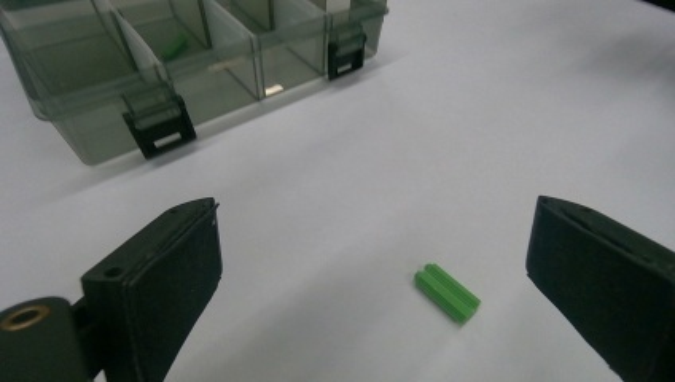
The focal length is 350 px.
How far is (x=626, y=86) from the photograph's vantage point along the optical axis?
10.29 inches

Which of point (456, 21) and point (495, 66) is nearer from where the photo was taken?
point (495, 66)

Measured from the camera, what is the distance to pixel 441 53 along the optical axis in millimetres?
267

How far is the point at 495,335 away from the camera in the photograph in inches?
5.41

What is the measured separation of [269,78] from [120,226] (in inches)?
4.33

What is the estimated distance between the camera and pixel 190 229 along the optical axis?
75 millimetres

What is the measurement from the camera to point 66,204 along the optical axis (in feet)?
0.505

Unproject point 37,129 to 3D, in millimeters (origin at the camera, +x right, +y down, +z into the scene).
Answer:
(-159, -32, 181)

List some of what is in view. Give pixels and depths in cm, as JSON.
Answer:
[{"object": "small green block", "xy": [448, 292], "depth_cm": 14.2}]

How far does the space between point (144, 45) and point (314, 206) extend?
0.366 ft

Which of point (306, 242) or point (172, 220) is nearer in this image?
point (172, 220)

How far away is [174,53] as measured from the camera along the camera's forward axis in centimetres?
21.8

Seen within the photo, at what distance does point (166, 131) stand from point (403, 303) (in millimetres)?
136

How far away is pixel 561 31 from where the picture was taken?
309mm

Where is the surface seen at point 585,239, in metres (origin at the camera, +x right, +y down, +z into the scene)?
(0.053, 0.010, 0.074)

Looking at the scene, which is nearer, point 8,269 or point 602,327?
point 602,327

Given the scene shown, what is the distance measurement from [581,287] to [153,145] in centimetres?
17.8

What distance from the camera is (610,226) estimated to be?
74 mm
